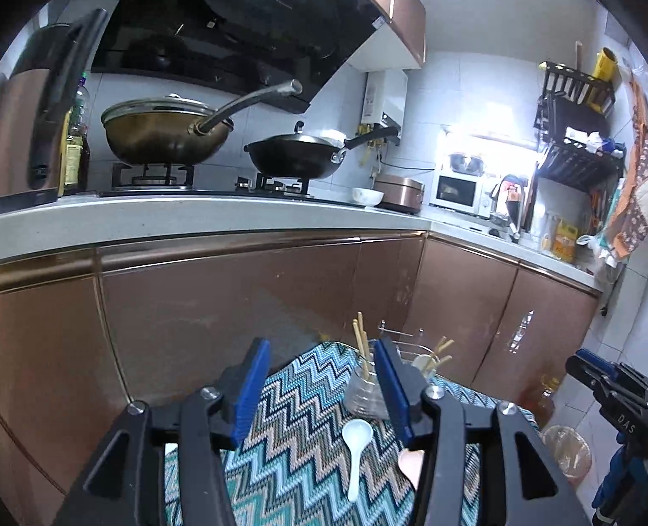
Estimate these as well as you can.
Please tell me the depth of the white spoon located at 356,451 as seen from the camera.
about 0.327 metres
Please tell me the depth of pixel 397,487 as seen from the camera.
about 0.263 metres
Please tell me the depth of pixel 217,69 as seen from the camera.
about 0.637 metres
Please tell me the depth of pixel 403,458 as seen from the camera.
about 0.304 metres
